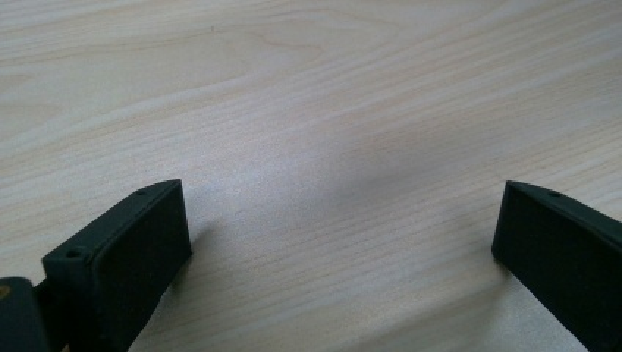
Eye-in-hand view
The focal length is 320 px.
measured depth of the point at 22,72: 0.130 meters
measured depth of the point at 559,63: 0.131 meters
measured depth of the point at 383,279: 0.095 meters
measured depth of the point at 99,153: 0.114 meters
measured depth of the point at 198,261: 0.097 meters
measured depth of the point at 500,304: 0.091 meters
